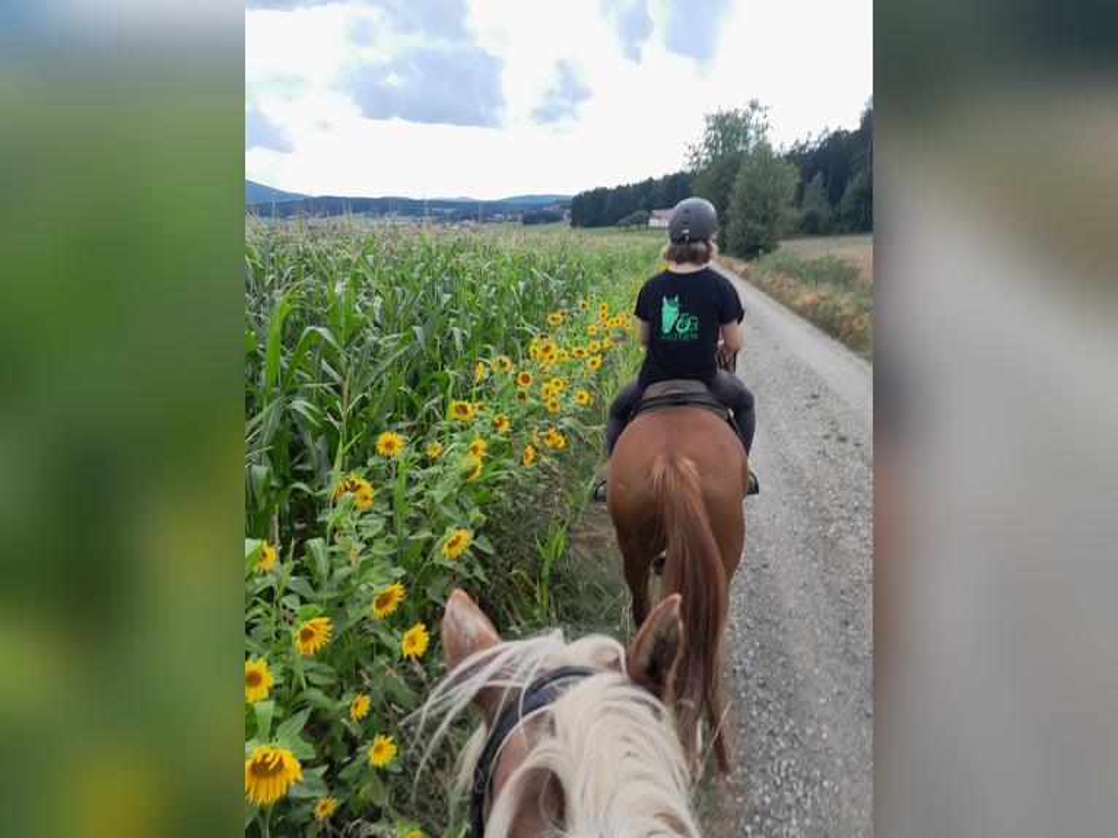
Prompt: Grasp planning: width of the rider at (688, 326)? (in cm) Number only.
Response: 44

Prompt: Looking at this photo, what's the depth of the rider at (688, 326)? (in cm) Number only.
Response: 356

